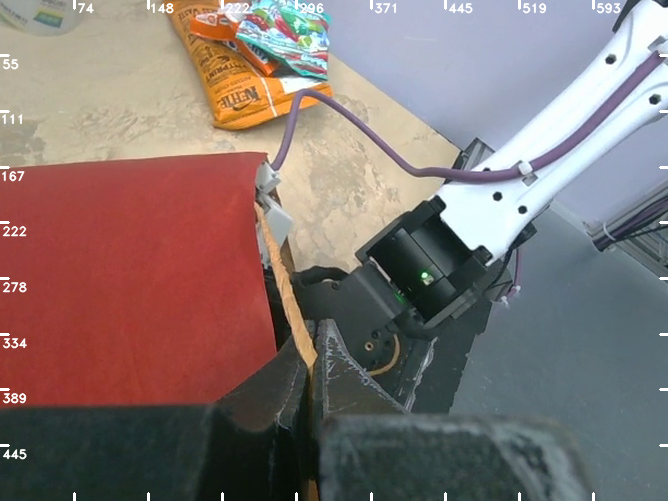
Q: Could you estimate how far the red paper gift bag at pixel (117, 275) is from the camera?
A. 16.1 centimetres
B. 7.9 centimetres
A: A.
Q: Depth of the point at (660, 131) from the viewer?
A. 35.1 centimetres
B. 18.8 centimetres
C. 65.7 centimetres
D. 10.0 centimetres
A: C.
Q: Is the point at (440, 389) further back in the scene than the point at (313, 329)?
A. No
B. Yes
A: B.
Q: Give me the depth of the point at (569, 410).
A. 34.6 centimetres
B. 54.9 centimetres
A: B.
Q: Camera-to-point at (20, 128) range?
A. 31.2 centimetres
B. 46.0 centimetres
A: B.
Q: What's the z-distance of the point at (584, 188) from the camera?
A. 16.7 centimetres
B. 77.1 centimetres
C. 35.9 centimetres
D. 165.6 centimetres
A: B.
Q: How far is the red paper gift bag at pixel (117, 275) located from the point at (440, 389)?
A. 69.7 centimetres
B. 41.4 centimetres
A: B.
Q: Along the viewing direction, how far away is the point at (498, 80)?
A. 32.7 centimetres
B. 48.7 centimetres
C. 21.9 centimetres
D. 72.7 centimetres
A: D.
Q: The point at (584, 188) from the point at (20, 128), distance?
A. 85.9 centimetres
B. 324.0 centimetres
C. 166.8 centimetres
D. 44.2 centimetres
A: A.
